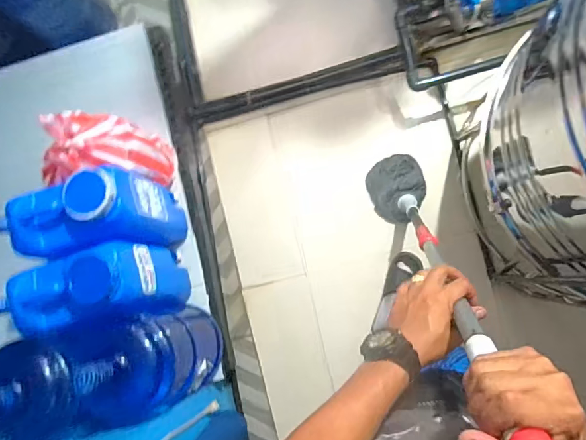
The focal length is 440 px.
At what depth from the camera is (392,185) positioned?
4.897 feet

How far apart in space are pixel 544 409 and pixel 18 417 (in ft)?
3.900

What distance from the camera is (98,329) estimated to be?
1.126m

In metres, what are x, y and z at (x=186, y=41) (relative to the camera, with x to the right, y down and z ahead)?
(-0.404, -0.683, 1.734)

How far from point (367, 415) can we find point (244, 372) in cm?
116.0

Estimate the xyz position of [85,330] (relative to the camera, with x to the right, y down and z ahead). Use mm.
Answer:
(-518, 279, 1129)

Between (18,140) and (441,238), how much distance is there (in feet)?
5.393

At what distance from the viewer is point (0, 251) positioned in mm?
1802

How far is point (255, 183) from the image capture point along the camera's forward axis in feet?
5.395

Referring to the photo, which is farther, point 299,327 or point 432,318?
point 299,327

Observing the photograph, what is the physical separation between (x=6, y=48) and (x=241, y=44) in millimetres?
817

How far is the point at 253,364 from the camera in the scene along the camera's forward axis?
5.115ft

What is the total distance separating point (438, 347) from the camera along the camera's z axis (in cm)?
51.5

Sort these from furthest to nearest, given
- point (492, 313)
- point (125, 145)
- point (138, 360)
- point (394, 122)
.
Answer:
point (394, 122) > point (492, 313) > point (125, 145) > point (138, 360)

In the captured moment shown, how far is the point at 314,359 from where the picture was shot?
156.0cm

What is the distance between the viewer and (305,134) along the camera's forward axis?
168.2 centimetres

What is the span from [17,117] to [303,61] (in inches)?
43.75

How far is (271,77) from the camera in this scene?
1.770 metres

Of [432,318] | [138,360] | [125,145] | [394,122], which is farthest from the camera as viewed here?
[394,122]

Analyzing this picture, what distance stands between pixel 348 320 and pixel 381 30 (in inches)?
44.26

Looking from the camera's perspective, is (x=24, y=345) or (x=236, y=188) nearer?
(x=24, y=345)

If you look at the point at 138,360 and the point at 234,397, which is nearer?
the point at 138,360

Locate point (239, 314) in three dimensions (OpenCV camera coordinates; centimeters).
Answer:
(-19.0, 34.2, 158.9)
